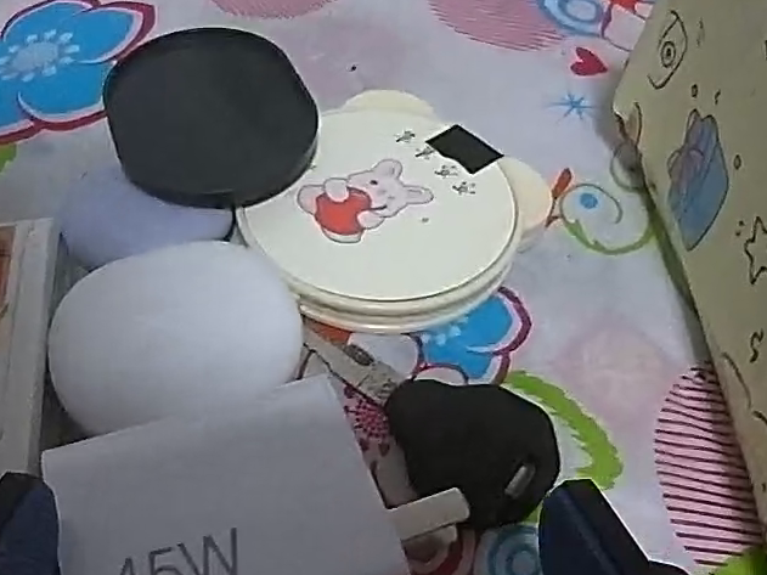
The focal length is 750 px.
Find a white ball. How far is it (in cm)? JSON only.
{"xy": [173, 333], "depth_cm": 15.4}
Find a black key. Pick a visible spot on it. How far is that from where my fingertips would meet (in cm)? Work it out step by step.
Where the fingertips would meet: pixel (300, 497), depth ≈ 12.9 cm
Black key: pixel (471, 443), depth ≈ 15.0 cm
Forward = object depth - fingertip depth = 15.0 - 12.9 = 2.1 cm
Right of the fingertips ≈ 3.5 cm
Down from the fingertips ≈ -0.5 cm
Straight-line distance = sqrt(forward^2 + right^2 + down^2) = sqrt(2.1^2 + 3.5^2 + (-0.5)^2) = 4.1 cm
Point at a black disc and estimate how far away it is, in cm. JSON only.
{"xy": [209, 127], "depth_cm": 19.7}
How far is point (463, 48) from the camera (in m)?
0.245
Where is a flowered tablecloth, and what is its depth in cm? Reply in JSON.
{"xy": [57, 66], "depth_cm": 24.4}
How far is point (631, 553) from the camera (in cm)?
8.7
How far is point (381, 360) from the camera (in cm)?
16.8
